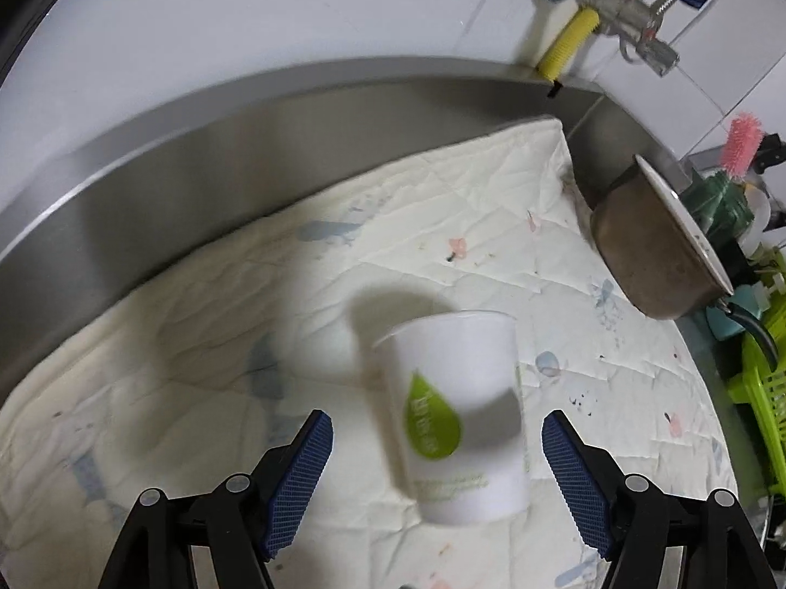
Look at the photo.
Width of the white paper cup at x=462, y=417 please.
5.5cm
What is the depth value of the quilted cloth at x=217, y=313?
13.2cm
